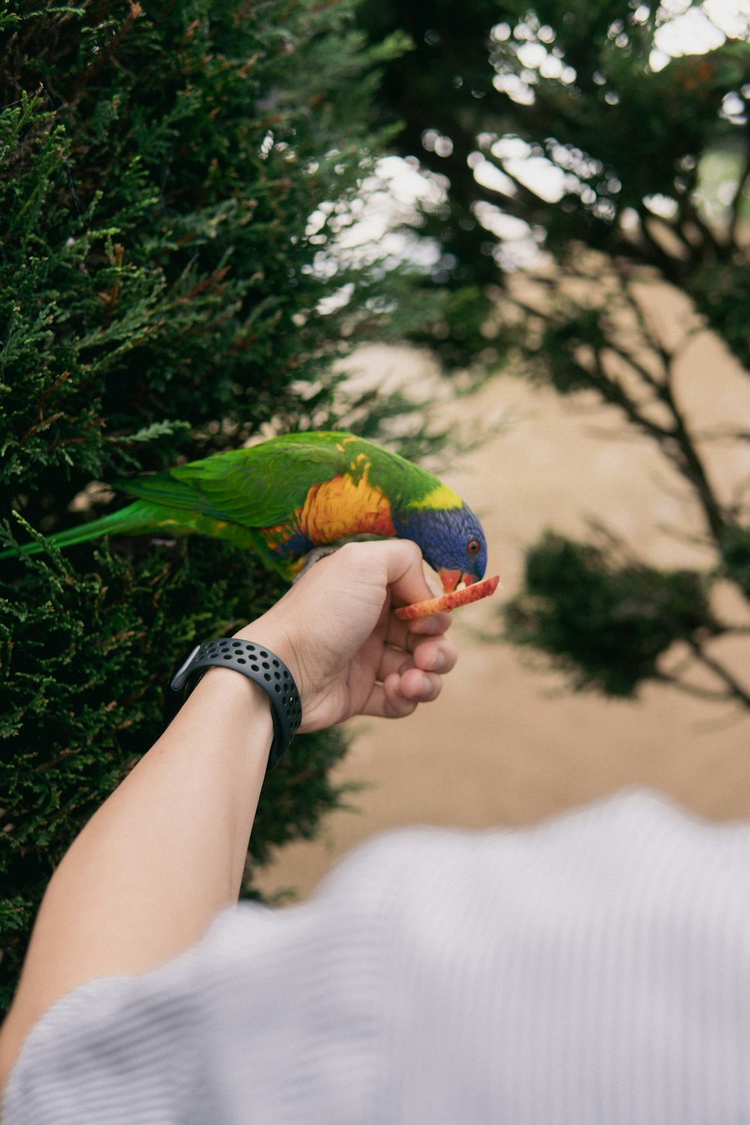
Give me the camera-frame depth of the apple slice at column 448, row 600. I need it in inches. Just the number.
25.9
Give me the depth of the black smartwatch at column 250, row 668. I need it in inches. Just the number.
21.4
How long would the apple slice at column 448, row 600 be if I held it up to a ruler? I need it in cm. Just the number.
6.5
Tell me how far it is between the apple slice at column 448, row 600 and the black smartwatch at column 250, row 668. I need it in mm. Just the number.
160
